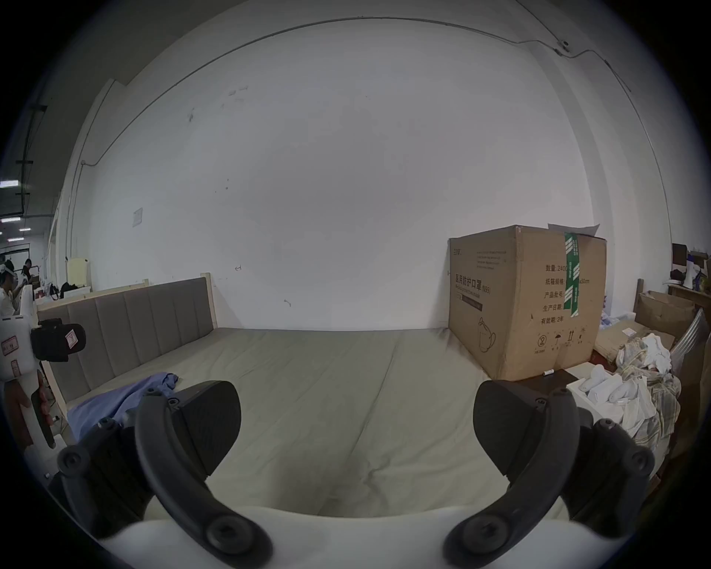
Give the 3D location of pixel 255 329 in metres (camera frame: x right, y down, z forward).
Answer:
(-0.625, 0.282, 1.208)

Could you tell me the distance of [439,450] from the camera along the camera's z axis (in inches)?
13.28

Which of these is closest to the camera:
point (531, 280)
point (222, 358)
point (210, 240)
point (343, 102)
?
point (531, 280)

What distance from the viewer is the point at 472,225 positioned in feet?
3.421

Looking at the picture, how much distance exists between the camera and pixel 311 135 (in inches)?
41.56

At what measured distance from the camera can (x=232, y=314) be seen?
49.16 inches

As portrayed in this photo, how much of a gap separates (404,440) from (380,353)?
1.567 ft

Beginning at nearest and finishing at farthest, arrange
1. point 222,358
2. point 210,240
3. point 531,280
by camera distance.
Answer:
point 531,280
point 222,358
point 210,240

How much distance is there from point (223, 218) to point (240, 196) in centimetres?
18.9

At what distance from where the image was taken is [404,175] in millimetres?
1043

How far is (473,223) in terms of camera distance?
1.040 m

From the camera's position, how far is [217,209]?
116.8 cm

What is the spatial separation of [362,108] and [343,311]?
1255mm

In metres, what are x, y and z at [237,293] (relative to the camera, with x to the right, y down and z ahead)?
(-0.766, 0.059, 1.228)

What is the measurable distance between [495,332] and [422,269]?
57.5cm

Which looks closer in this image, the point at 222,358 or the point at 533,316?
the point at 533,316

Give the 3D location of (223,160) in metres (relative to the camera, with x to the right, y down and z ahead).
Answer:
(-0.924, -0.871, 1.119)

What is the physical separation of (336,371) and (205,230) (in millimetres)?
1282

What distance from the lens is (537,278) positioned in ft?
1.541

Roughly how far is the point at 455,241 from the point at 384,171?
1.766 ft

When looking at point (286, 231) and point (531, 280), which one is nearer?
point (531, 280)

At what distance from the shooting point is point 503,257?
551 mm

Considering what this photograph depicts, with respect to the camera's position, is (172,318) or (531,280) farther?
(172,318)
